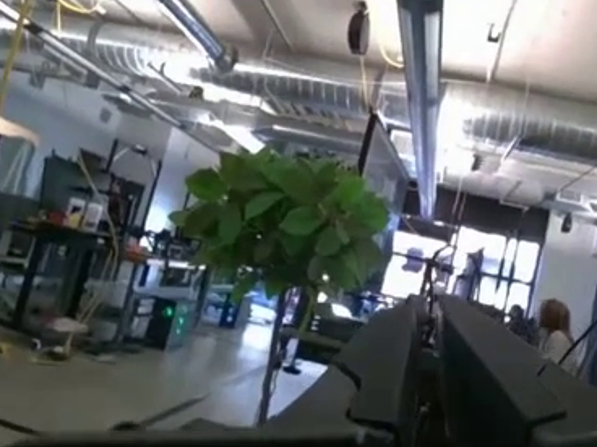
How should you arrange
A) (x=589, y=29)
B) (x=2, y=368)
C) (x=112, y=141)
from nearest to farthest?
1. (x=589, y=29)
2. (x=2, y=368)
3. (x=112, y=141)

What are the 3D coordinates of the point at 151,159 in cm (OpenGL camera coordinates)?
(-133.7, 59.4, -508.3)

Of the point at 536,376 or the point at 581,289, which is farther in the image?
the point at 581,289

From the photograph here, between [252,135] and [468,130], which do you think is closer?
[468,130]

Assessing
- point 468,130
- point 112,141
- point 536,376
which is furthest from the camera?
point 112,141

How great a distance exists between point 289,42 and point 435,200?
6.452 feet

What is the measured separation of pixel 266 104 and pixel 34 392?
2.719 m

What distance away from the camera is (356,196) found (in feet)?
1.682

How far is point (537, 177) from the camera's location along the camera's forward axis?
467.2cm

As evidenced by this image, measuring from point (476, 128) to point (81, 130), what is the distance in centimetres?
345.5

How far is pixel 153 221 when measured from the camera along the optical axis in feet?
16.449

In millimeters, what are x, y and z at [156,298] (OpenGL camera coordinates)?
(-1222, -660, -4803)

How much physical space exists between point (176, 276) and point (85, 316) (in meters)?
0.811

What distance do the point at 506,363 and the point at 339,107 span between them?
4.329 metres

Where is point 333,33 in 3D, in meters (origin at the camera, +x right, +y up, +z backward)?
(0.257, 1.375, -3.781)

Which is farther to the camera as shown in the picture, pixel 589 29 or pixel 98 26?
pixel 98 26

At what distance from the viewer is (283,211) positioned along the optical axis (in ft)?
1.657

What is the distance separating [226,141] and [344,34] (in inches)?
75.15

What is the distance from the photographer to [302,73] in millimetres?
4092

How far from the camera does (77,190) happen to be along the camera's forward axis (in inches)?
193.12

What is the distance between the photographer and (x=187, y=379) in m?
4.003

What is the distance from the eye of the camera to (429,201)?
4739mm

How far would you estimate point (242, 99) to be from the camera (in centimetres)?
458.5
